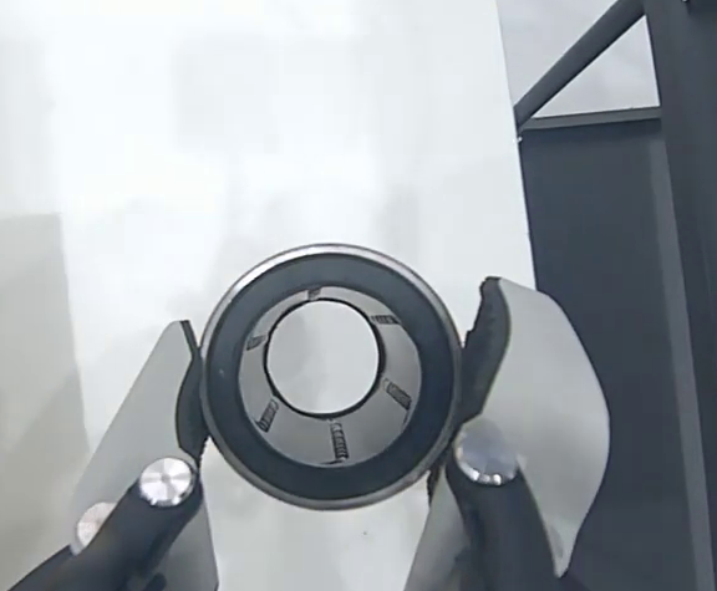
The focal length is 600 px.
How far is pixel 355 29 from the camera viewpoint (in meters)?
0.225

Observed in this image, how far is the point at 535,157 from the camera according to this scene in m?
0.866

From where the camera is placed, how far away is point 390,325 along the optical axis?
0.372ft

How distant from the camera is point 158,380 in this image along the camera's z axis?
4.09 inches

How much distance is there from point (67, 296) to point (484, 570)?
0.183 meters

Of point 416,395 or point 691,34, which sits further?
point 691,34

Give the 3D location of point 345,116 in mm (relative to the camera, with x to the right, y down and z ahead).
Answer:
(-7, -66, 223)

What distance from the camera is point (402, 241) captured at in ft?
0.739

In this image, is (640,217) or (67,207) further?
(640,217)

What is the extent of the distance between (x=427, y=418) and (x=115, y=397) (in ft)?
0.460

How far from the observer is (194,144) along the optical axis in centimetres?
21.5

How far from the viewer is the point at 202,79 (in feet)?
0.708

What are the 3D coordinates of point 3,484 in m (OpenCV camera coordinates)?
(-0.131, 0.069, 0.200)

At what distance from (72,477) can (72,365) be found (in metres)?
0.041

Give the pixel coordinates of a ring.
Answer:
[230,392]

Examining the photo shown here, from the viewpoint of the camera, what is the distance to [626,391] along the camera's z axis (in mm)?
841

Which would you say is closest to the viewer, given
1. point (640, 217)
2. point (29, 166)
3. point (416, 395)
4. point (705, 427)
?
point (416, 395)

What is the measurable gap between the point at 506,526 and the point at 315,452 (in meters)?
0.046
